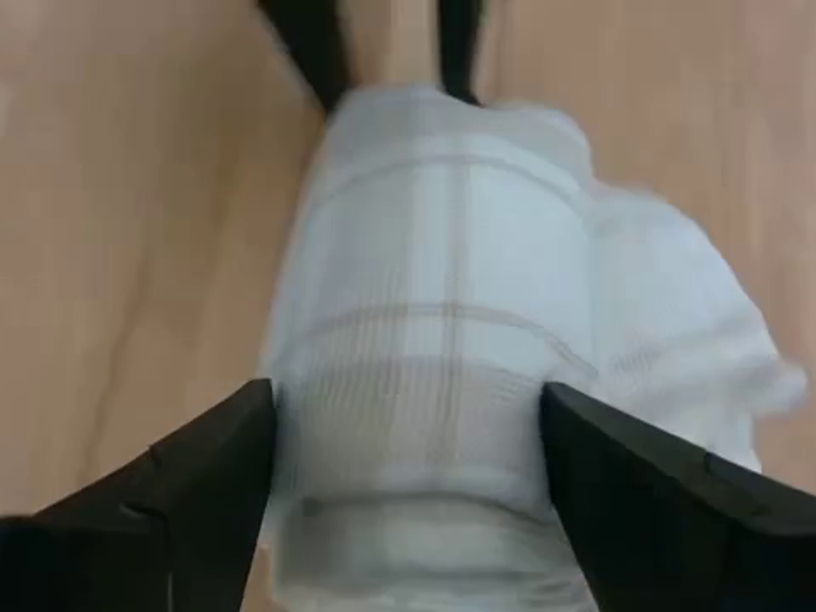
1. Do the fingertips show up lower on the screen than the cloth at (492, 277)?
yes
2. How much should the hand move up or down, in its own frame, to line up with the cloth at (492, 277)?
up 2.2 cm
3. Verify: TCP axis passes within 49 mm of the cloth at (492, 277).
yes
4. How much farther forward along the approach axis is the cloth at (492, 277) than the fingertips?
about 1.1 cm
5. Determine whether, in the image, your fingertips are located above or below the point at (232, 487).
above
